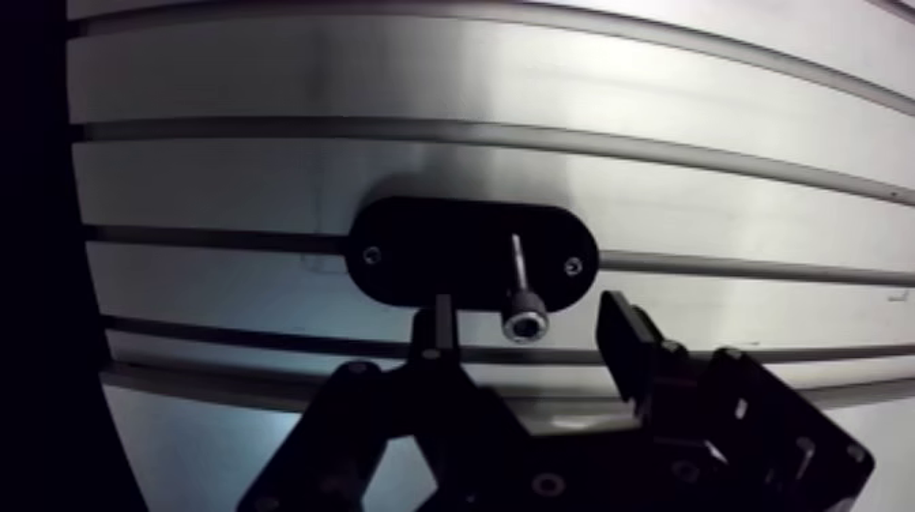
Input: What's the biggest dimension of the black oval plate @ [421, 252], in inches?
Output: 4.1 in
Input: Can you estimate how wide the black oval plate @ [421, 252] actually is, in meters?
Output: 0.043 m
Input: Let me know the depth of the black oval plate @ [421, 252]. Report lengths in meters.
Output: 0.206 m
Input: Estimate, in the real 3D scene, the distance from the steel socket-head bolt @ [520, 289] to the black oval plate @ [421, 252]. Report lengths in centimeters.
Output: 4.5 cm
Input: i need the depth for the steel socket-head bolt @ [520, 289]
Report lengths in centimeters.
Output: 18.2 cm
